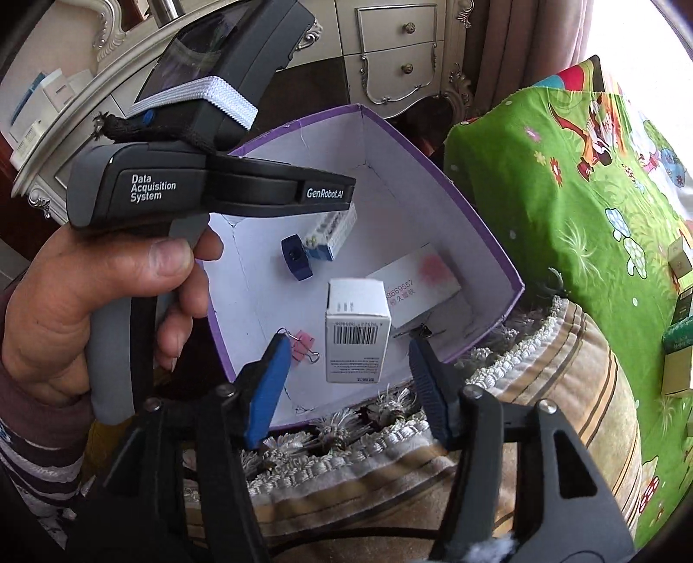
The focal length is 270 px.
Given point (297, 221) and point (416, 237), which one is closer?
point (416, 237)

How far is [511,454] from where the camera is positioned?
3.13 inches

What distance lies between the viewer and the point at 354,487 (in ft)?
0.273

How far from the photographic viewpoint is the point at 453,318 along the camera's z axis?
0.282 m

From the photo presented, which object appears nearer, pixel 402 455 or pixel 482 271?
pixel 402 455

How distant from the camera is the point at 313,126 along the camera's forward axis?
312 millimetres

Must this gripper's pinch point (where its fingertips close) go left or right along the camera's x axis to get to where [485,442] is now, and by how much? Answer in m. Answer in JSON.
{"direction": "right", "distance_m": 0.034}

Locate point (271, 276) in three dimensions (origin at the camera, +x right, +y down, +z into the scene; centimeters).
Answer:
(-10.3, 1.0, 33.6)

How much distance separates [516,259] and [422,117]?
95.2cm

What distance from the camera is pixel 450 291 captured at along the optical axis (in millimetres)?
269

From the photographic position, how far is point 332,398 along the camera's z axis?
0.883 ft

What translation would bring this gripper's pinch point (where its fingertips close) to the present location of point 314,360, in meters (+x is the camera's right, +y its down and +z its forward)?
(-0.042, 0.066, 0.156)

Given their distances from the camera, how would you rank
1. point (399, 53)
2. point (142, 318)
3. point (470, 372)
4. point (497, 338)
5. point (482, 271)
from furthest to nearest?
point (399, 53), point (482, 271), point (497, 338), point (470, 372), point (142, 318)

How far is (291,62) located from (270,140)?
0.258 meters

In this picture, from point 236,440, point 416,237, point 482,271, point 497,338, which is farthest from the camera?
point 416,237

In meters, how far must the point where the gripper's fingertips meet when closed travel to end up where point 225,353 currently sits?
0.123

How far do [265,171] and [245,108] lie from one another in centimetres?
2.6

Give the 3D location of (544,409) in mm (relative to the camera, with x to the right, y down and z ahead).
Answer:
(63, 46, 61)

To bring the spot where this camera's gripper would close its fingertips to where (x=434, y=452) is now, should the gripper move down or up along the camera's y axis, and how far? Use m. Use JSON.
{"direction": "down", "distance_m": 0.043}

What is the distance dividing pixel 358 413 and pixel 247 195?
0.140 meters

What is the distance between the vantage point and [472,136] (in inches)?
10.36

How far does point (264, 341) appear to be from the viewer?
291 mm

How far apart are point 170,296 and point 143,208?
0.068 meters

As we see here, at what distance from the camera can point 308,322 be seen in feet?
1.005

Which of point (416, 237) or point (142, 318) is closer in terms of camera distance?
point (142, 318)

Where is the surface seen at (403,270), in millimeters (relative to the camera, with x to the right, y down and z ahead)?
(56, 2, 284)

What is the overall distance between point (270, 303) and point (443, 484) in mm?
284
